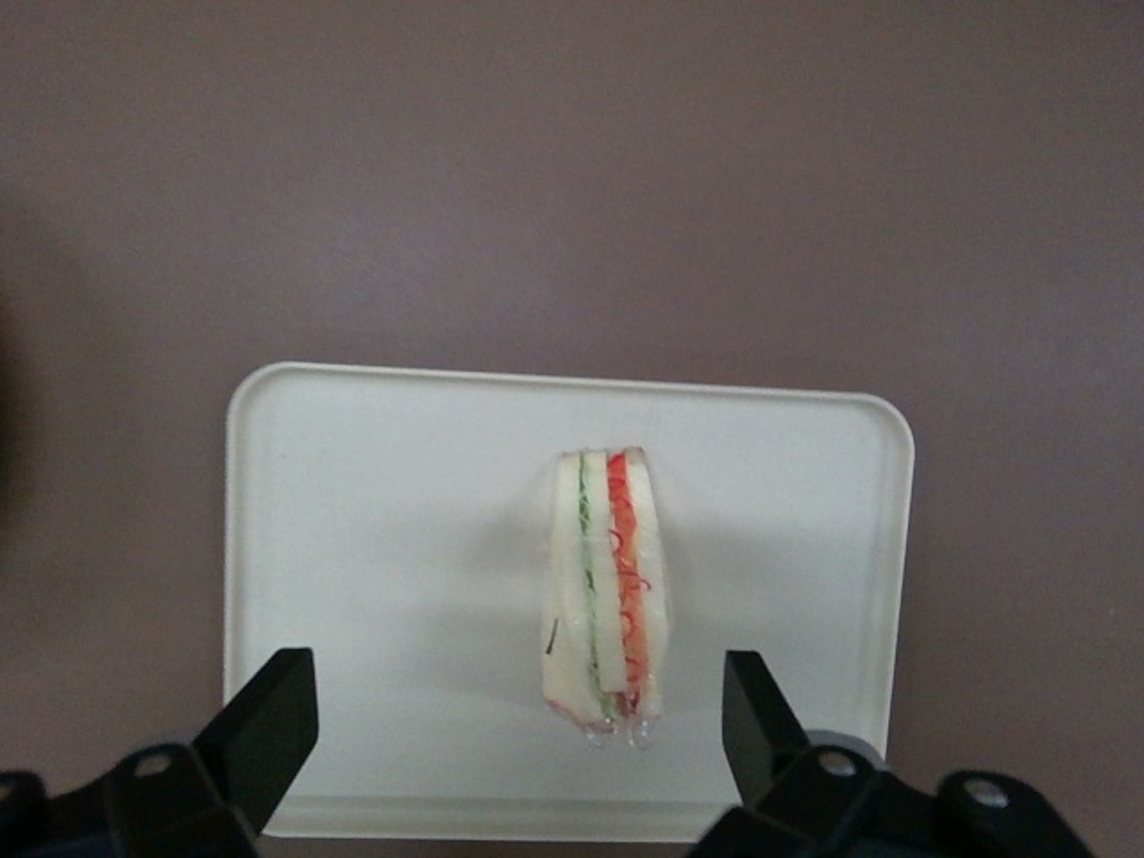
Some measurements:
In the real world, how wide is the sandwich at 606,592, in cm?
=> 6.3 centimeters or so.
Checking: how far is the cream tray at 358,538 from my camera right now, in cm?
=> 38.5 centimeters or so.
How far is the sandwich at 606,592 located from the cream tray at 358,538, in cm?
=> Straight line: 14.7 centimeters.
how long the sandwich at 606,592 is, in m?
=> That's around 0.146 meters.
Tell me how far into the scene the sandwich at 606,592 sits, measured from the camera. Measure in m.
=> Maybe 0.331 meters.
